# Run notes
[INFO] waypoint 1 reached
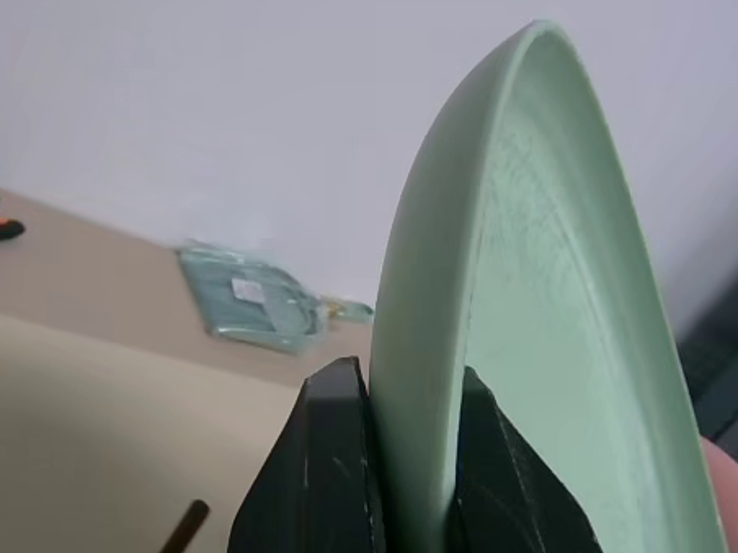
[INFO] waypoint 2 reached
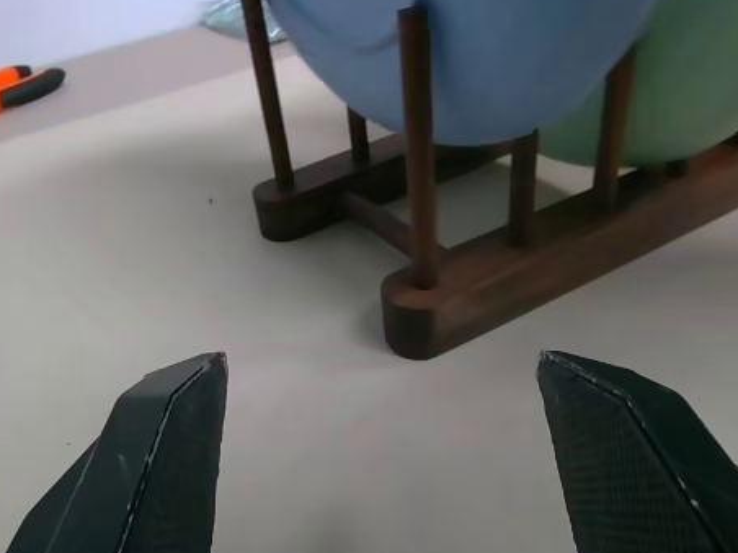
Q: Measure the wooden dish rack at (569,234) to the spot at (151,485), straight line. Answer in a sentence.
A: Going straight from the wooden dish rack at (569,234) to the spot at (151,485) covers 0.178 meters.
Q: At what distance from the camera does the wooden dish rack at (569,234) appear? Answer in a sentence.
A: The wooden dish rack at (569,234) appears at a camera distance of 0.215 meters.
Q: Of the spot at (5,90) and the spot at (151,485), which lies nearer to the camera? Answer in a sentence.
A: Between the spot at (5,90) and the spot at (151,485), the one closer to the camera is the spot at (151,485).
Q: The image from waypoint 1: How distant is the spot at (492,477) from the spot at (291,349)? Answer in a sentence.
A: The segment joining the spot at (291,349) and the spot at (492,477) has a length of 0.526 meters.
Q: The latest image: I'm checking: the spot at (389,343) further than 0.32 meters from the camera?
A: no
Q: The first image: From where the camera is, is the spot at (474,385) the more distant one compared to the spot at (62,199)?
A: no
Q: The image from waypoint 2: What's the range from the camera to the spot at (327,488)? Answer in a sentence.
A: The depth at the spot at (327,488) is 0.147 meters.
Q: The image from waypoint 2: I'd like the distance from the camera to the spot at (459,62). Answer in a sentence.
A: From the look of it, the spot at (459,62) is 0.159 meters from the camera.
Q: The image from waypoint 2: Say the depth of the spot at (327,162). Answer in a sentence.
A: The estimated depth of the spot at (327,162) from the camera is 0.278 meters.
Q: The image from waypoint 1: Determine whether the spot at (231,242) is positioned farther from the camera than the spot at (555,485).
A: yes
